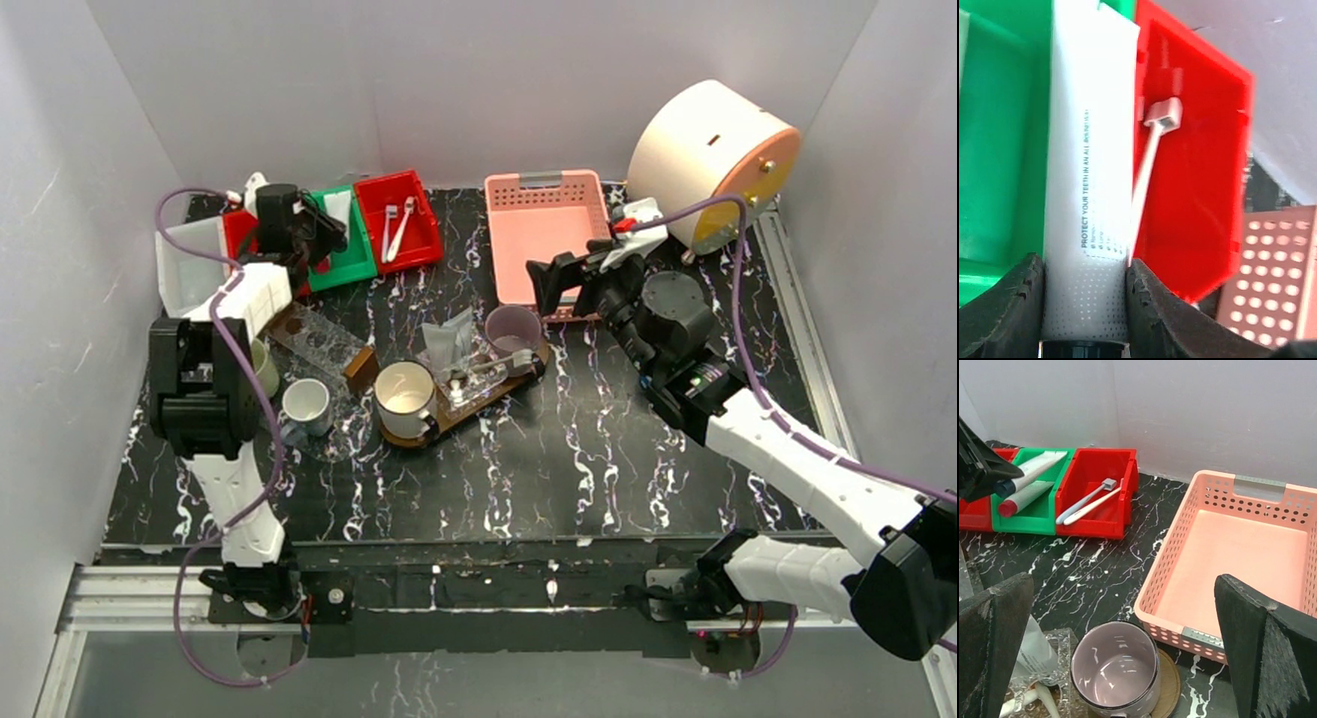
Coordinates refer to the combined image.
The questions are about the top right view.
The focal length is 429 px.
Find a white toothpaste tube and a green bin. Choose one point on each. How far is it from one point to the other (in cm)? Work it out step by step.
White toothpaste tube: at (1089, 162), depth: about 15.1 cm
Green bin: at (996, 182), depth: about 25.7 cm
Difference across the image: about 5.7 cm
Depth difference = 25.7 - 15.1 = 10.6 cm
Straight-line distance = sqrt(difference across the image^2 + depth difference^2) = sqrt(5.7^2 + 10.6^2) = 12.0 cm
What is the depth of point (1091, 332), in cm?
12.9
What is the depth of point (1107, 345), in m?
0.130
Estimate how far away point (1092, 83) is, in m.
0.163
